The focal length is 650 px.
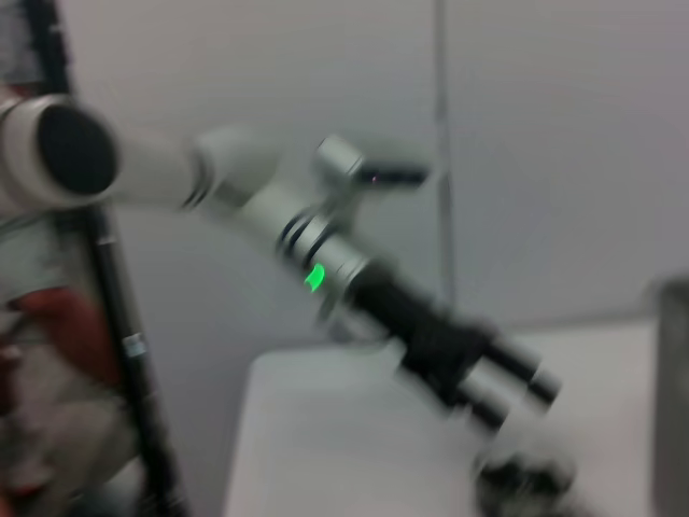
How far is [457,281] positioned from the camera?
2.602 feet

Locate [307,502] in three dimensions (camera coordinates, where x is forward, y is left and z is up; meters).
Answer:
(0.546, 0.036, -0.200)

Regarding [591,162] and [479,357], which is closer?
[479,357]

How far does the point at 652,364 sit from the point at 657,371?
10.70 inches

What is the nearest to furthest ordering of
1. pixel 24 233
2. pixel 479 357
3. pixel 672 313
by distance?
pixel 672 313
pixel 479 357
pixel 24 233

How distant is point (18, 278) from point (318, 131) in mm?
1015

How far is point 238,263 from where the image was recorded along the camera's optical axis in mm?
771

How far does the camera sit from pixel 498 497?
1.633 ft

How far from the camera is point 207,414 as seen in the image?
850 mm

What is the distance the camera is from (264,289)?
786mm

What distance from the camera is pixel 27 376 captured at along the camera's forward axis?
7.607 feet

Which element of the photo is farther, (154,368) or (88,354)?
(88,354)

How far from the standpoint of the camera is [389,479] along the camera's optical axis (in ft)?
1.85

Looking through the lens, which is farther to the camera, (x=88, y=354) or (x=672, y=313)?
(x=88, y=354)

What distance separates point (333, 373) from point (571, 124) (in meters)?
0.39

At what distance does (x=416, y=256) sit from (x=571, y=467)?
0.998ft

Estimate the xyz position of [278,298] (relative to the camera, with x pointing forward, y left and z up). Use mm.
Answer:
(792, 88, -45)

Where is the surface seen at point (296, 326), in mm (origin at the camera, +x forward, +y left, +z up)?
(807, 67, -81)

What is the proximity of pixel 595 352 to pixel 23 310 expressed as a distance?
4.090ft

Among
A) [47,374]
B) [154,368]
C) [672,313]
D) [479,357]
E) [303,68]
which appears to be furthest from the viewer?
[47,374]

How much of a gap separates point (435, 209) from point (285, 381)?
26.1cm

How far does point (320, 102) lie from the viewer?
2.300ft

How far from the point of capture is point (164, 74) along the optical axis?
677 mm
